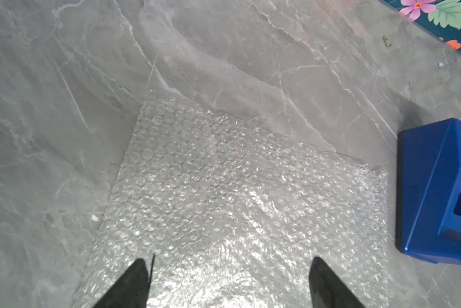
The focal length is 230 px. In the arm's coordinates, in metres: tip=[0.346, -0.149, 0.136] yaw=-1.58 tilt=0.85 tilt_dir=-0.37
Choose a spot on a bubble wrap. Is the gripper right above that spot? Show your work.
Bubble wrap: at (229, 200)
Where the gripper would land: (186, 241)
Offset right in the image ≈ 0.037 m
Offset up in the image ≈ 0.032 m
Image right, in the arm's axes = (cos(yaw), sin(yaw)) = (cos(-1.58), sin(-1.58)) = (-0.009, -1.000)
Image up, in the arm's axes = (-sin(yaw), cos(yaw)) = (1.000, -0.009)
Move = offset right * image right + offset up * image up = 0.037 * (-0.009, -1.000) + 0.032 * (1.000, -0.009) = (0.032, -0.037) m
Target = tip + move = (0.346, -0.149) + (0.032, -0.037) = (0.378, -0.186) m
Length of the move = sqrt(0.032^2 + (-0.037)^2) = 0.049 m
Lined up (within 0.02 m)? 0.049 >= 0.02, so no
